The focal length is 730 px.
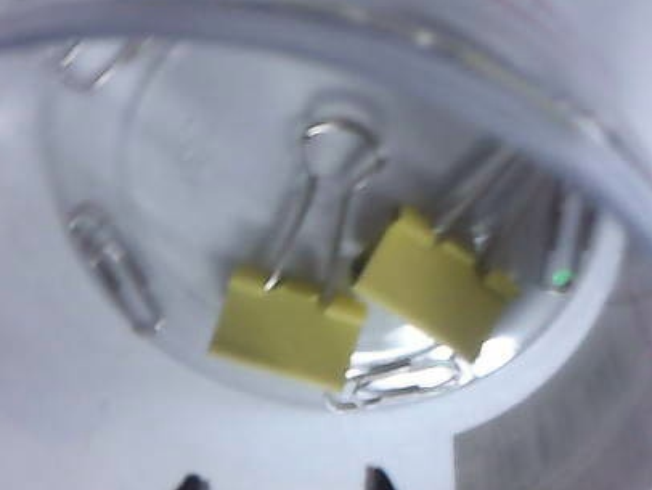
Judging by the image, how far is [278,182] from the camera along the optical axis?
127 millimetres

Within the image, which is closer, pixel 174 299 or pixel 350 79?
pixel 350 79

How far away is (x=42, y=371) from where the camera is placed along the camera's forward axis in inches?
6.30

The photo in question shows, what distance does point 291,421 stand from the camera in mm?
159

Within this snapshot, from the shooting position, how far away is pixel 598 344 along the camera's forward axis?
0.449ft

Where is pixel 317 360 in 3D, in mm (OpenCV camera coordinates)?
(-2, 20, 130)

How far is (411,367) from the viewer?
14.7cm

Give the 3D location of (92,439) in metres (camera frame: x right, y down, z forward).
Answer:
(-0.052, 0.043, 0.169)

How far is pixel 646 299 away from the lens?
13.0 cm

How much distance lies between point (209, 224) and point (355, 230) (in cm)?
2.7

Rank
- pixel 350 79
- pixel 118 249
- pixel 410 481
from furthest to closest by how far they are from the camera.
pixel 410 481, pixel 118 249, pixel 350 79

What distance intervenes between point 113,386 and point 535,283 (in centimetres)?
9.1

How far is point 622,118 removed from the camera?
4.49 inches

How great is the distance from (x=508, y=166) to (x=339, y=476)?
8.3 centimetres

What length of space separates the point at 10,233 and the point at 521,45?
0.328 feet

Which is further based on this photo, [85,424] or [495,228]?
[85,424]

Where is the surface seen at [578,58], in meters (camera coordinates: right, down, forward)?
(0.039, -0.029, 0.110)

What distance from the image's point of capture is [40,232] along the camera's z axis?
0.142 meters

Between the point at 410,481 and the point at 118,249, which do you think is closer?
the point at 118,249

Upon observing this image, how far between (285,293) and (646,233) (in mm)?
63

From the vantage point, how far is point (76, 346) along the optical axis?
0.155 m

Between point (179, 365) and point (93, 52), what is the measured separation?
0.066m

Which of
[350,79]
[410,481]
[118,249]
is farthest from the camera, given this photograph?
[410,481]
